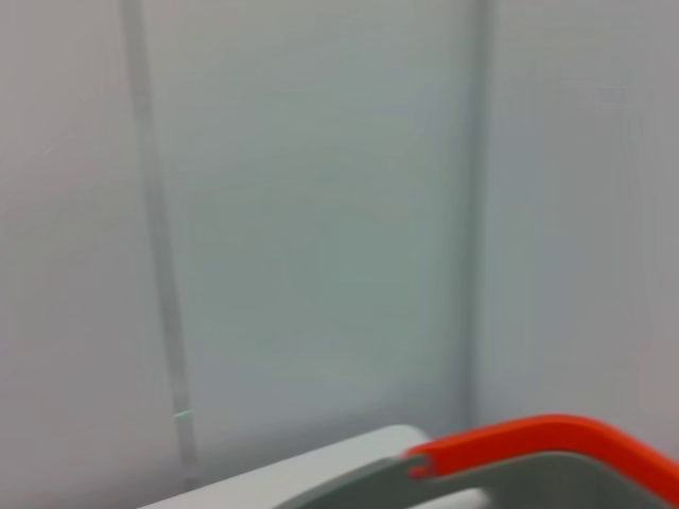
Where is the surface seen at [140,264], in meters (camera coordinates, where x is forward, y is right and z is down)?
(0.644, -0.205, 0.008)

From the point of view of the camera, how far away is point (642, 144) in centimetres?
47.3

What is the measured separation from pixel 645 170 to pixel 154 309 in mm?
473

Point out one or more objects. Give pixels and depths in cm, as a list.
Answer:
- orange handle [541,439]: 44.6 cm

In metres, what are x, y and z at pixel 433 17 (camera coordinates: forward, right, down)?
(0.663, 0.089, -0.245)

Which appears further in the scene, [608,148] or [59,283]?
[59,283]

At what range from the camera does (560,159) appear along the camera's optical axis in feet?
1.848

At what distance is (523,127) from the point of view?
1.973 ft

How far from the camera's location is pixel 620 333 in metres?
0.529

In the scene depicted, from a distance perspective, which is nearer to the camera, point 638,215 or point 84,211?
point 638,215

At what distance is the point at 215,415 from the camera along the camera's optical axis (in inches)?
28.93

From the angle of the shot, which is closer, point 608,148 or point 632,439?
point 632,439

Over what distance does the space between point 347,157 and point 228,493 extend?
1.238 feet

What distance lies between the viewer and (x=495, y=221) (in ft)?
2.190

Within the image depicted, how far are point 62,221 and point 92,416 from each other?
21.3cm

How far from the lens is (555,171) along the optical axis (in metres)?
0.574

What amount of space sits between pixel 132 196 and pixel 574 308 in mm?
424

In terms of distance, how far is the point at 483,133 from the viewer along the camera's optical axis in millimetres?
665
